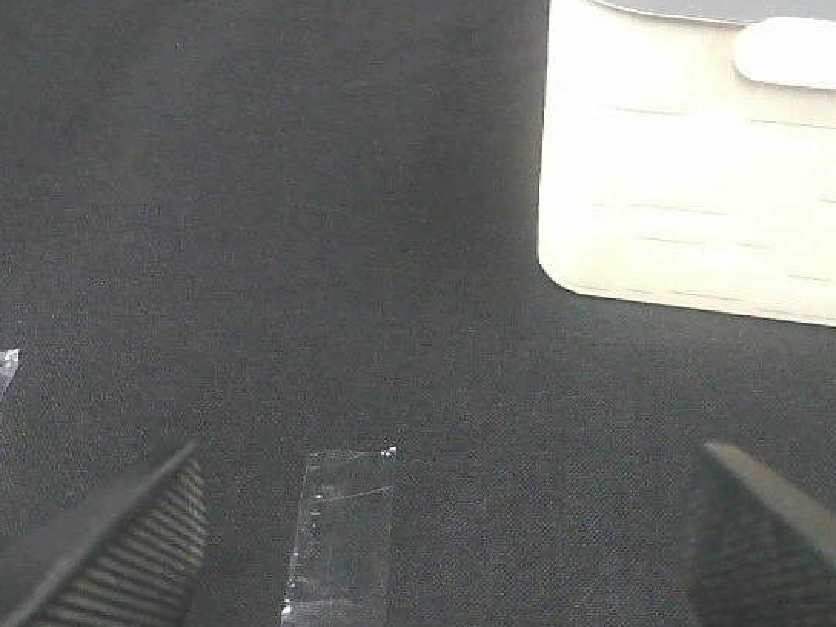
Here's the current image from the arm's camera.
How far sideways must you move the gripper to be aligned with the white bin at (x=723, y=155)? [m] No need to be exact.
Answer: right by 0.13 m
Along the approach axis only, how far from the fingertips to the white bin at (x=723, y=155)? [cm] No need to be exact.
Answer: 24 cm
